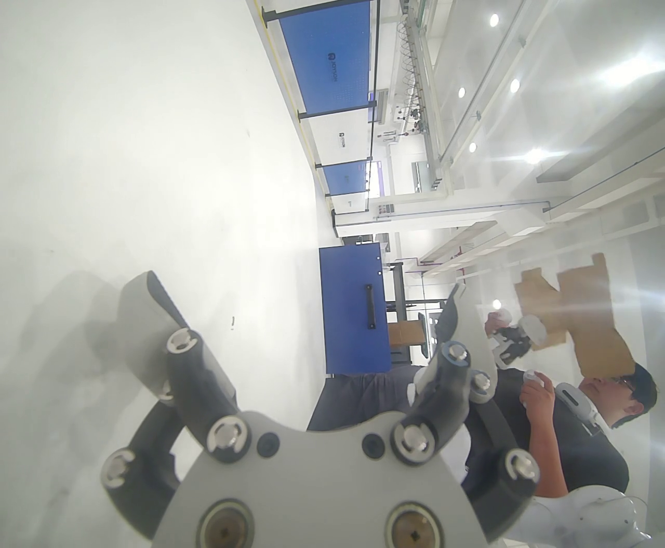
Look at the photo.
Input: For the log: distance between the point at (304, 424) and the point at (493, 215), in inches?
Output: Around 258.4 in.
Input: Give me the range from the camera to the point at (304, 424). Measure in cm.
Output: Looks like 42.0 cm.
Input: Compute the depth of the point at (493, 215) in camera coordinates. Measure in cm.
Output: 548.4 cm, roughly.
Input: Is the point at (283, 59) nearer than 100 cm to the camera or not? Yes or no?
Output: no
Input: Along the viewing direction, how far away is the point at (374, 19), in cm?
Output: About 243.7 cm from the camera.
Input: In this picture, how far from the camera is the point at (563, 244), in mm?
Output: That's 4684 mm.
